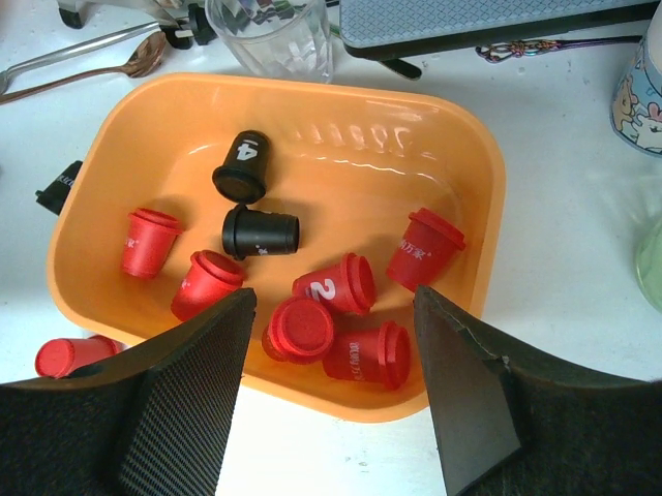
Which edge of the image, left or right, is the black coffee capsule at [253, 233] closer to than the gripper is?
A. right B. left
B.

In the camera's view, which way, right or left, should the black coffee capsule at [253, 233] be pushed to move it toward the gripper?
A. right B. left
A.

